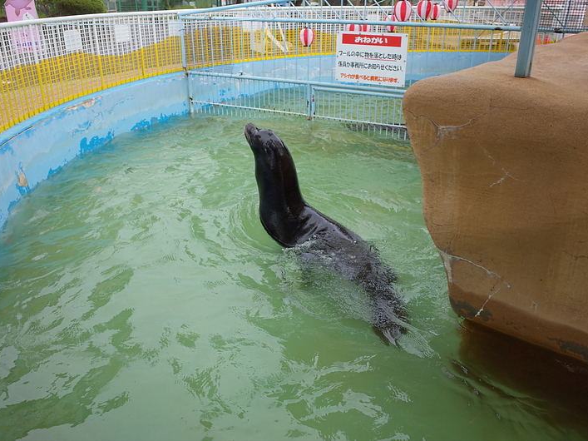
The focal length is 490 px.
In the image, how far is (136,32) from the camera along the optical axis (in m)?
8.75

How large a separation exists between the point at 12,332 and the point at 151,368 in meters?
1.10

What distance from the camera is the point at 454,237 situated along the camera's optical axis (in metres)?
2.59

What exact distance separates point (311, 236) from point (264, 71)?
9272 millimetres

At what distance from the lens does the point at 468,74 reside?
2493mm

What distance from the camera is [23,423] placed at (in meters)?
2.70

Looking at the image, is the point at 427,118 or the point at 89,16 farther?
the point at 89,16

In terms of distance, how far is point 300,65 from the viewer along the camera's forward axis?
536 inches

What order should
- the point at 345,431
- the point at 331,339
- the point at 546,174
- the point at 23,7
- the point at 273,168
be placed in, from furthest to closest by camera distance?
the point at 23,7 → the point at 273,168 → the point at 331,339 → the point at 345,431 → the point at 546,174

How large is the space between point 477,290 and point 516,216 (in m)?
0.50

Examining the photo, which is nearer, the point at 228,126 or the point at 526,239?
the point at 526,239

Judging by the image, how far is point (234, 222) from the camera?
5123 mm

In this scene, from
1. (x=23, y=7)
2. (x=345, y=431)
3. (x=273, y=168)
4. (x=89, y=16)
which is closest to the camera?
(x=345, y=431)

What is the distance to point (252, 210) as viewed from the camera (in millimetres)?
5367

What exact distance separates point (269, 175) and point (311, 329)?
1.49 m

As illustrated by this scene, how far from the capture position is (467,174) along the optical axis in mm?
2433

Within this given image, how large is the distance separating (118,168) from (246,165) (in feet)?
5.63

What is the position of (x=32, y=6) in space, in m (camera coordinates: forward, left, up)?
(9.49, 5.03, 4.12)

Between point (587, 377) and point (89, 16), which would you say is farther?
point (89, 16)

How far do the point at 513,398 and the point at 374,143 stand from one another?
5.65 metres

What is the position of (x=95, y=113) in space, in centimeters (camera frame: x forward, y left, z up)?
(759, 306, 165)

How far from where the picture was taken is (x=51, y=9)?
63.4 feet

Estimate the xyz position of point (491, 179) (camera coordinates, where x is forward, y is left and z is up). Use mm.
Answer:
(2369, -963, 200)
